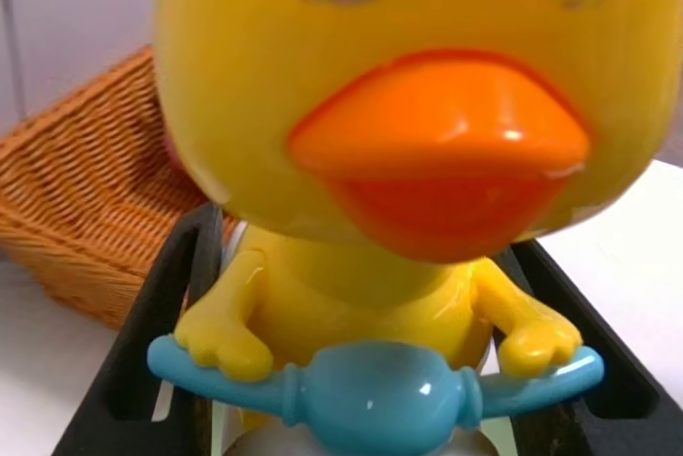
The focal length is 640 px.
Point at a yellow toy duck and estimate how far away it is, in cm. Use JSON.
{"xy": [421, 35], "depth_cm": 6.4}
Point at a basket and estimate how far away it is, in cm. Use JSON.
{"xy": [71, 190], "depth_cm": 43.0}
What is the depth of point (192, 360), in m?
0.092
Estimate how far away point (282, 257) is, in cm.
10.5
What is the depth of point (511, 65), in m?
0.066
